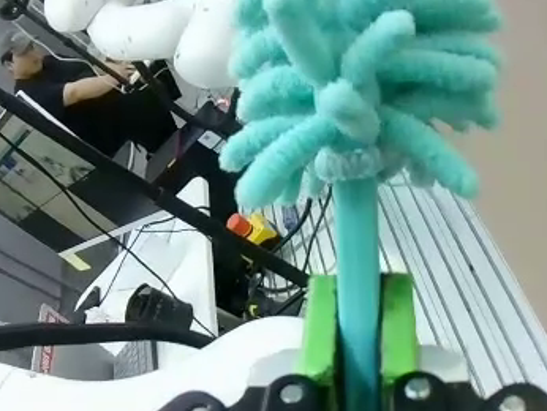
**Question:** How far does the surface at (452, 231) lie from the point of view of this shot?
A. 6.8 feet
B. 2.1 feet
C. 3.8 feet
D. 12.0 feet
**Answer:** B

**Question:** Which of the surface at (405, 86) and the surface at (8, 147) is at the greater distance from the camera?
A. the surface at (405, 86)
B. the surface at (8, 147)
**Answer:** B

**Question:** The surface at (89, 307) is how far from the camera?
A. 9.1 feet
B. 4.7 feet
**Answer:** B

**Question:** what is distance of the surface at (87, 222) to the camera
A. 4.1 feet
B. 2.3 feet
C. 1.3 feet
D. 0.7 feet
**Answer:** A

